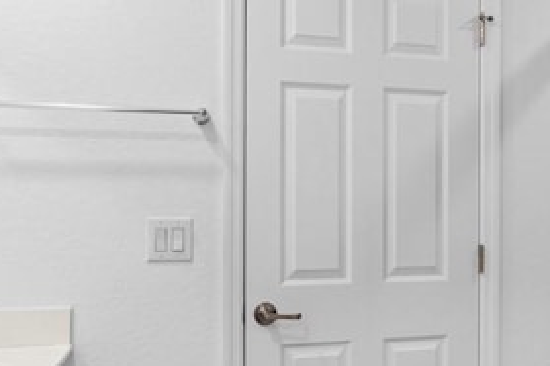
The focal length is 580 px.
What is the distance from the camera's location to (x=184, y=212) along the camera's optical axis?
5.59 feet

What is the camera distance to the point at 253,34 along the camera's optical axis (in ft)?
5.75

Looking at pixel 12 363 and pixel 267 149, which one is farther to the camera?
pixel 267 149

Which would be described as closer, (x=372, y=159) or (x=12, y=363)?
(x=12, y=363)

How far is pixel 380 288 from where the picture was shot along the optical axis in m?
1.77

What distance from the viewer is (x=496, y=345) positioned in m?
1.79

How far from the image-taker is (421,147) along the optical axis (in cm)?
182

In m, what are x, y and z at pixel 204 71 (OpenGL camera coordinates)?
(-0.19, 0.32, -1.74)

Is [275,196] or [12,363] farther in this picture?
[275,196]

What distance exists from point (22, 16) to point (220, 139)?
0.61 metres

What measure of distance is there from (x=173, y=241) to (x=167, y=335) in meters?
0.27

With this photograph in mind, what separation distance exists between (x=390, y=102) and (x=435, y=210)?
369mm

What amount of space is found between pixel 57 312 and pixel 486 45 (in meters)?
1.53

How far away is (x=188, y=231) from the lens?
1.70m

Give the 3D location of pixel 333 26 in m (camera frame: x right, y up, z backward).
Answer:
(0.19, 0.47, -1.80)

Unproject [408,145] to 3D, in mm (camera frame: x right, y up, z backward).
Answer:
(426, 114, -1811)

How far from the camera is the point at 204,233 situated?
1.71m

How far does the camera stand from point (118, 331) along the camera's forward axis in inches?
65.1

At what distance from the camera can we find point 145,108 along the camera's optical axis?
1659mm

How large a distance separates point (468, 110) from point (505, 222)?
39 cm

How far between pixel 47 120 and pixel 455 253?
126cm
